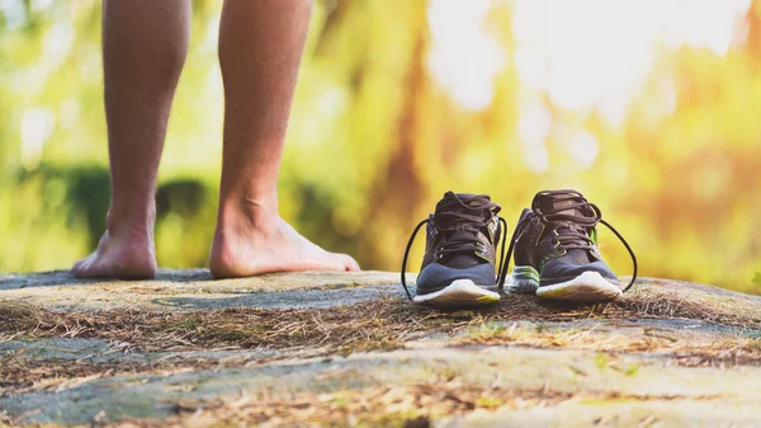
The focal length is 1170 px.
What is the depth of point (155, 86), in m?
1.872
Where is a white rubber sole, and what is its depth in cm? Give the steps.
Location: (458, 296)
Edges: (412, 299), (497, 294)
Size in the image = √((497 − 412)² + (299 − 294)²) = 85 px
Actual size ≈ 9.8 cm
Depth = focal length × actual size ÷ size in the image = 1170 × 9.8 ÷ 85 = 134.9 cm
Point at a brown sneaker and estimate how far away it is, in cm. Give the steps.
Location: (562, 250)
Edges: (532, 203), (596, 301)
Size in the image = √((596 − 532)² + (301 − 203)²) = 117 px
Actual size ≈ 14.6 cm
Depth = focal length × actual size ÷ size in the image = 1170 × 14.6 ÷ 117 = 146.0 cm
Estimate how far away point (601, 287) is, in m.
1.369
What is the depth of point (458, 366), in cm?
112.5
